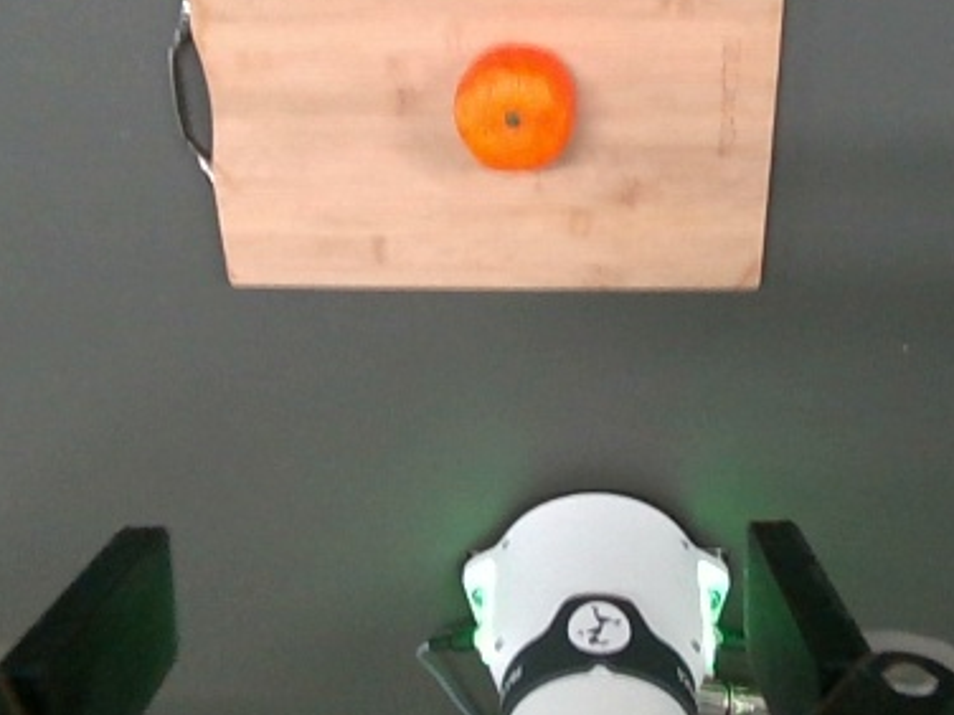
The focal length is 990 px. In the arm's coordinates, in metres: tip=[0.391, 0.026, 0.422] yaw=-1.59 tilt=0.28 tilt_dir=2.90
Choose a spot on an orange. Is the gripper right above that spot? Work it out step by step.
Orange: at (513, 92)
Spot straight below the gripper: (548, 82)
Offset right in the image ~ -0.018 m
Offset up in the image ~ -0.003 m
Image right, in the arm's axes = (cos(yaw), sin(yaw)) = (cos(-1.59), sin(-1.59)) = (-0.019, -1.000)
Image up, in the arm's axes = (-sin(yaw), cos(yaw)) = (1.000, -0.019)
Move = offset right * image right + offset up * image up = -0.018 * (-0.019, -1.000) + (-0.003) * (1.000, -0.019) = (-0.003, 0.018) m
Goal = tip + move = (0.391, 0.026) + (-0.003, 0.018) = (0.388, 0.044) m
Length of the move = sqrt((-0.003)**2 + 0.018**2) = 0.018 m
Lined up (within 0.02 m)? 0.018 < 0.02, so yes
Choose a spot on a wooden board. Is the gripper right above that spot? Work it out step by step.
Wooden board: at (346, 1)
Spot straight below the gripper: (548, 82)
Offset right in the image ~ -0.114 m
Offset up in the image ~ 0.037 m
Image right, in the arm's axes = (cos(yaw), sin(yaw)) = (cos(-1.59), sin(-1.59)) = (-0.019, -1.000)
Image up, in the arm's axes = (-sin(yaw), cos(yaw)) = (1.000, -0.019)
Move = offset right * image right + offset up * image up = -0.114 * (-0.019, -1.000) + 0.037 * (1.000, -0.019) = (0.039, 0.113) m
Goal = tip + move = (0.391, 0.026) + (0.039, 0.113) = (0.430, 0.139) m
Length of the move = sqrt(0.039**2 + 0.113**2) = 0.120 m
Lined up (within 0.02 m)? 0.120 >= 0.02, so no
